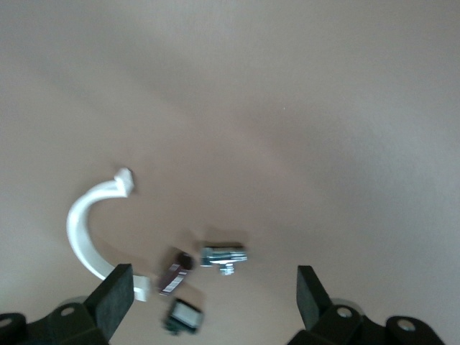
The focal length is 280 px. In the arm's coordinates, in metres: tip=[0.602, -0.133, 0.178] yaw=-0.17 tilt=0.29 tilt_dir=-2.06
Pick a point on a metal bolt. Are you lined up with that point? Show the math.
Metal bolt: at (405, 323)
Going straight down, the gripper lands at: (237, 171)
Error right in the image ≈ 0.075 m
Error up in the image ≈ 0.034 m, after correcting for the viewing angle (in raw pixels, the point is below the landing spot)
Image right, in the arm's axes = (cos(yaw), sin(yaw)) = (cos(-0.17), sin(-0.17)) = (0.986, -0.169)
Image up, in the arm's axes = (-sin(yaw), cos(yaw)) = (0.169, 0.986)
Move = error right · image right + error up · image up = 0.075 · (0.986, -0.169) + 0.034 · (0.169, 0.986) = (0.080, 0.021) m
Target = tip + move = (0.602, -0.133) + (0.080, 0.021) = (0.682, -0.112) m
Length of the move = √(0.080² + 0.021²) = 0.083 m
Lined up (within 0.02 m)? 0.083 ≥ 0.02, so no
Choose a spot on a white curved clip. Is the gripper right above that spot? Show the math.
White curved clip: at (120, 186)
Going straight down, the gripper lands at: (237, 171)
Error right in the image ≈ -0.140 m
Error up in the image ≈ -0.012 m
Image right, in the arm's axes = (cos(yaw), sin(yaw)) = (cos(-0.17), sin(-0.17)) = (0.986, -0.169)
Image up, in the arm's axes = (-sin(yaw), cos(yaw)) = (0.169, 0.986)
Move = error right · image right + error up · image up = -0.140 · (0.986, -0.169) + (-0.012) · (0.169, 0.986) = (-0.140, 0.012) m
Target = tip + move = (0.602, -0.133) + (-0.140, 0.012) = (0.462, -0.121) m
Length of the move = √((-0.140)² + 0.012²) = 0.141 m
Lined up (within 0.02 m)? 0.141 ≥ 0.02, so no
